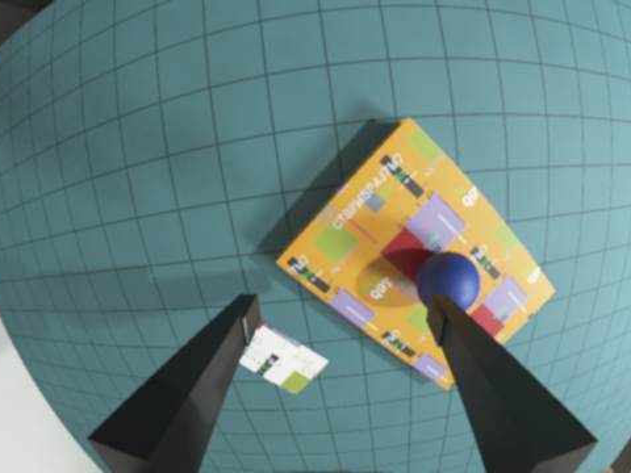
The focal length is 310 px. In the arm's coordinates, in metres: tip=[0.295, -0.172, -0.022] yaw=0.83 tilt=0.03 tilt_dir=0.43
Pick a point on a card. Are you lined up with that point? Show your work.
Card: at (281, 359)
Spot straight below the gripper: (341, 264)
Offset right in the picture ≈ -0.052 m
Offset up in the picture ≈ -0.097 m
Picture right, in the arm's axes = (cos(yaw), sin(yaw)) = (cos(0.83), sin(0.83)) = (0.675, 0.738)
Picture up, in the arm's axes = (-sin(yaw), cos(yaw)) = (-0.738, 0.675)
Move = offset right × picture right + offset up × picture up = -0.052 × (0.675, 0.738) + (-0.097) × (-0.738, 0.675) = (0.036, -0.104) m
Goal = tip + move = (0.295, -0.172) + (0.036, -0.104) = (0.331, -0.276) m
Length of the move = √(0.036² + (-0.104)²) = 0.110 m
Lined up (within 0.02 m)? 0.110 ≥ 0.02, so no
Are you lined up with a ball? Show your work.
Ball: at (448, 279)
Spot straight below the gripper: (341, 264)
Offset right in the picture ≈ 0.062 m
Offset up in the picture ≈ 0.006 m (measured in the arm's xy plane; from this camera angle, the point appears below the landing spot)
Picture right, in the arm's axes = (cos(yaw), sin(yaw)) = (cos(0.83), sin(0.83)) = (0.675, 0.738)
Picture up, in the arm's axes = (-sin(yaw), cos(yaw)) = (-0.738, 0.675)
Move = offset right × picture right + offset up × picture up = 0.062 × (0.675, 0.738) + 0.006 × (-0.738, 0.675) = (0.037, 0.050) m
Goal = tip + move = (0.295, -0.172) + (0.037, 0.050) = (0.332, -0.122) m
Length of the move = √(0.037² + 0.050²) = 0.062 m
Lined up (within 0.02 m)? 0.062 ≥ 0.02, so no
